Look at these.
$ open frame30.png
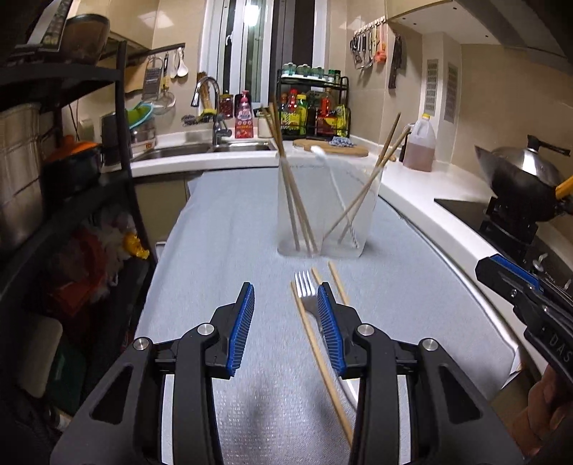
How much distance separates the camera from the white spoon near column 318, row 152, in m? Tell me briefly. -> I'd say 0.286 m.
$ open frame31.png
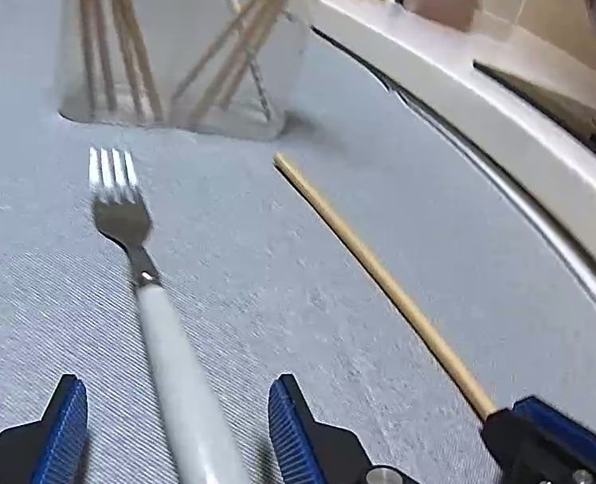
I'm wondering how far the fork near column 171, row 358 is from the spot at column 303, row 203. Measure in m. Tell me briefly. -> It's about 0.131 m.
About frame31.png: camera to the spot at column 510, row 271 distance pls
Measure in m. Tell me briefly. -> I'd estimate 0.264 m.
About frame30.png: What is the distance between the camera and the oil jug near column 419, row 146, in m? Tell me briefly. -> It's about 0.720 m away.
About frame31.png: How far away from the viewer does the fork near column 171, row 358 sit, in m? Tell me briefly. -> It's 0.140 m away.
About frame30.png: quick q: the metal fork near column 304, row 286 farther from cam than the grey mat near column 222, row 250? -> nope
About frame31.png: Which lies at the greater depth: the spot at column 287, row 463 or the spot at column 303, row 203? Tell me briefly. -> The spot at column 303, row 203 sits farther back.
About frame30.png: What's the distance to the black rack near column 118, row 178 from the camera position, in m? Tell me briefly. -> Looks like 0.580 m.
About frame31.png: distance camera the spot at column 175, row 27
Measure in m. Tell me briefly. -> Around 0.250 m.
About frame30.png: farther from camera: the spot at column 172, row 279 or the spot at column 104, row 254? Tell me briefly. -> Looks like the spot at column 104, row 254.
